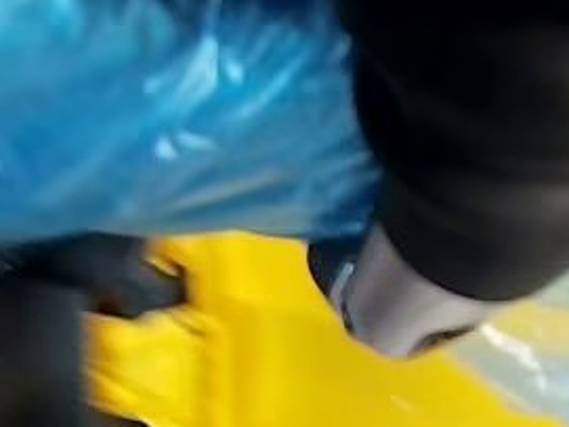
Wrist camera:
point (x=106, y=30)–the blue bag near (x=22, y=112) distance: 0.016 meters
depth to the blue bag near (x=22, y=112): 0.083 meters
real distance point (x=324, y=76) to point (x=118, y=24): 0.026 meters
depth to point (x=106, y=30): 0.078 meters
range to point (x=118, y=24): 0.078 meters
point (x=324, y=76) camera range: 0.082 meters
